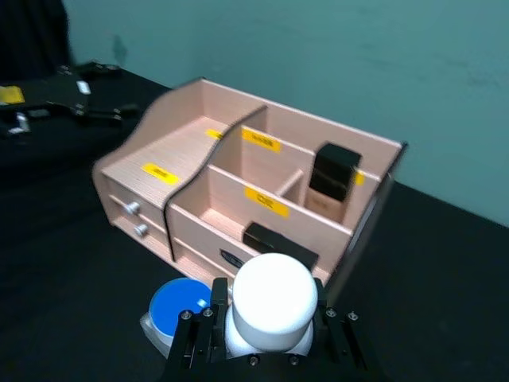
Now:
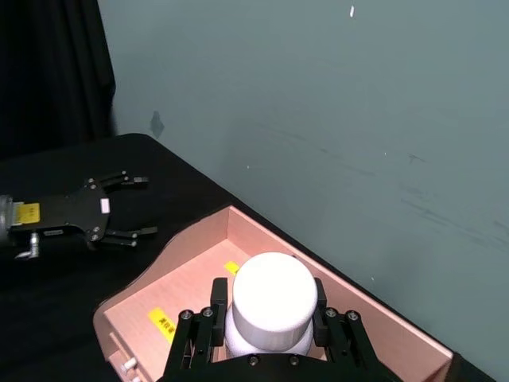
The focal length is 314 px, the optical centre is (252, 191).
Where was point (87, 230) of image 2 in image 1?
[71, 106]
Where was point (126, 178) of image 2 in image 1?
[99, 66]
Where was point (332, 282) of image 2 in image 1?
[300, 119]
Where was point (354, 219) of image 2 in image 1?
[319, 92]
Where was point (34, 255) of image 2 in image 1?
[25, 129]
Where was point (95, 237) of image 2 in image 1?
[79, 112]
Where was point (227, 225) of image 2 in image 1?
[203, 101]
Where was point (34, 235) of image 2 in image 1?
[20, 114]
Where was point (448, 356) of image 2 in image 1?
[397, 146]
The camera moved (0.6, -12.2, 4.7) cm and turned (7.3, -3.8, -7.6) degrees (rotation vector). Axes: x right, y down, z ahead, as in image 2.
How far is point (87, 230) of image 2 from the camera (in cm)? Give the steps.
Match in image 1: (71, 106)
Lens distortion: small
Corrected for the turn = (71, 106) rotated by (-7.3, 3.8, 7.6) degrees = (112, 130)
Disparity in y = 130 - 230 = -100 px
Pixels from centre = 130 - 191 = -61 px
Depth = (focal length * move down - pixels from centre * move ahead) / disparity = (314 * (-12.2) - (-61) * 4.7) / (-100) = (-3830.8 - (-286.7)) / (-100) = -3544.1 / (-100) = 35.4 cm
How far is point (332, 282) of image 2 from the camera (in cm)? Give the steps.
Match in image 1: (300, 119)
Lens distortion: small
Corrected for the turn = (300, 119) rotated by (-7.3, 3.8, 7.6) degrees = (327, 168)
Disparity in y = 168 - 282 = -114 px
Pixels from centre = 168 - 191 = -23 px
Depth = (focal length * move down - pixels from centre * move ahead) / disparity = (314 * (-12.2) - (-23) * 4.7) / (-114) = (-3830.8 - (-108.1)) / (-114) = -3722.7 / (-114) = 32.7 cm
